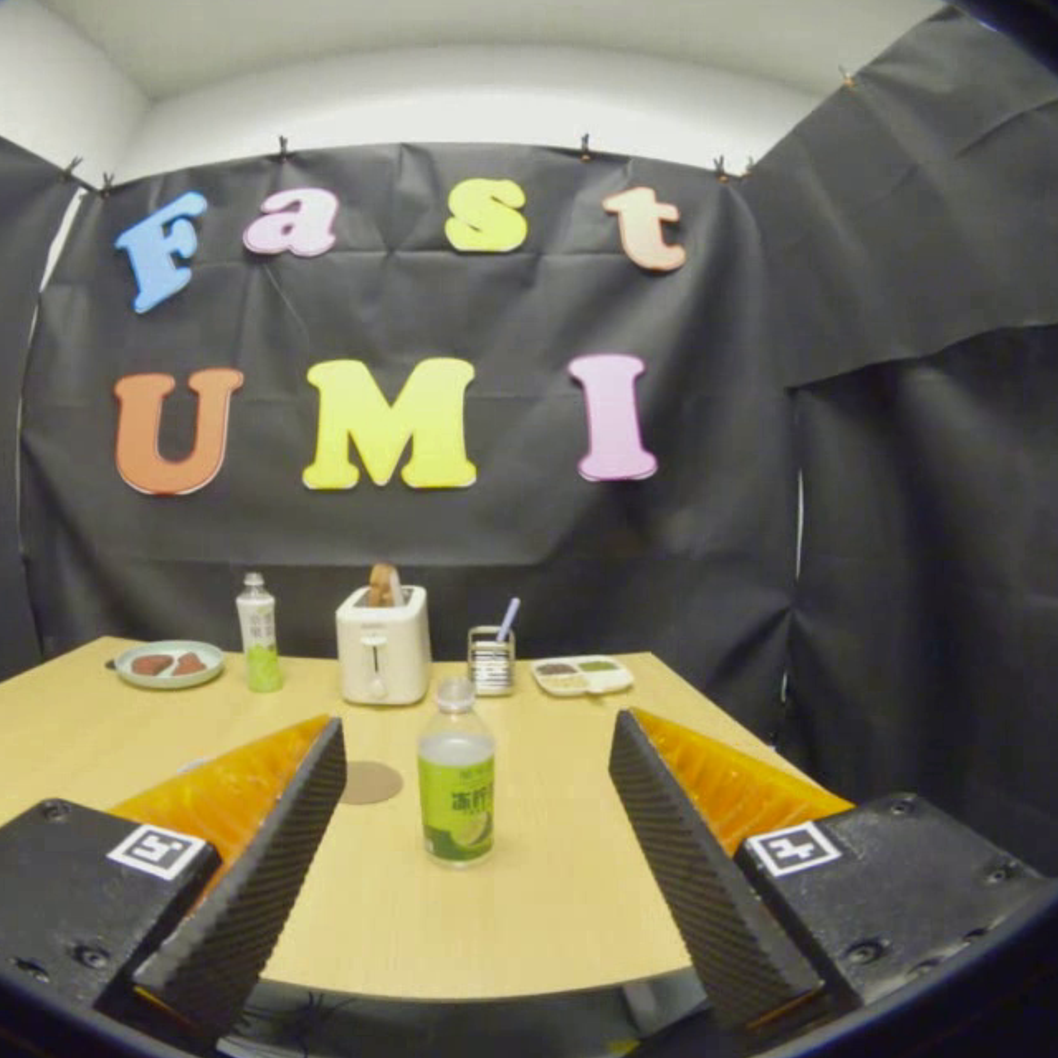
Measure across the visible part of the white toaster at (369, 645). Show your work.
Physical size ≈ 12.8 cm
Endpoints: (337, 647), (428, 642)
Apparent size = √((428 − 337)² + (647 − 642)²) = 91 px
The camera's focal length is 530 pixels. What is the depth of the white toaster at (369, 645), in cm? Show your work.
Distance from the camera = focal length × physical size / apparent size = 530 × 12.8 / 91 = 74.5 cm
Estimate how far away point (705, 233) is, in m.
1.072
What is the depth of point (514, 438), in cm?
103.1
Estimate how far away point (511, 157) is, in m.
1.075
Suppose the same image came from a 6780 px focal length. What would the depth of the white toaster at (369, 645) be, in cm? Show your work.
Distance from the camera = focal length × physical size / apparent size = 6780 × 12.8 / 91 = 953.7 cm
